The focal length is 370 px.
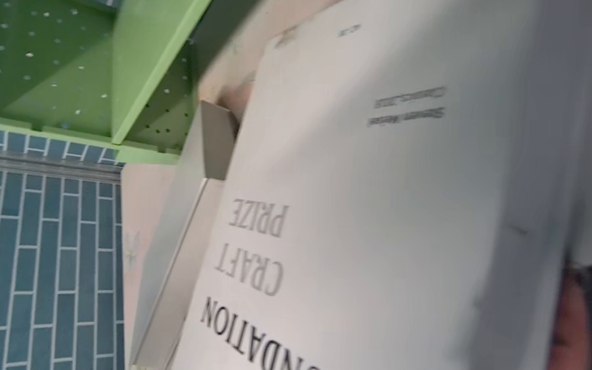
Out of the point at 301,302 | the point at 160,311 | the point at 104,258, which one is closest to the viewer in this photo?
the point at 301,302

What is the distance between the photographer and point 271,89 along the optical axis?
0.243 metres

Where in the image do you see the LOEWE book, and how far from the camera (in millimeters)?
[370, 210], 158 millimeters

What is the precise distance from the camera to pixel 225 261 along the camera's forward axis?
22.4 centimetres

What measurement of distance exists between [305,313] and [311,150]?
0.074 m

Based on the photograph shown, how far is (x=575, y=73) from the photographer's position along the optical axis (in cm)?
16.4

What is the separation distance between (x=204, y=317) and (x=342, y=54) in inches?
6.35

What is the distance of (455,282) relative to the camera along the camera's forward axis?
0.419 ft

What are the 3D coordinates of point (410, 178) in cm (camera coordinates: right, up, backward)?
(4.0, 0.2, -14.9)

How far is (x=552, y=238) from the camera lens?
0.505ft

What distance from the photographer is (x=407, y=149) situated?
0.155 m

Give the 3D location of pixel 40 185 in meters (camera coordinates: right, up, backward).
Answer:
(-0.596, -0.002, -0.776)

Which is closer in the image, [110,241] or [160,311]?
[160,311]

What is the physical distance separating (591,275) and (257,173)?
0.149 m

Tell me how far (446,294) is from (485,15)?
9.3 cm

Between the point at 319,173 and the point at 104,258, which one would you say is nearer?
the point at 319,173

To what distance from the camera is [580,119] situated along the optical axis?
0.560 ft

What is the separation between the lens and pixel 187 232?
0.341 m
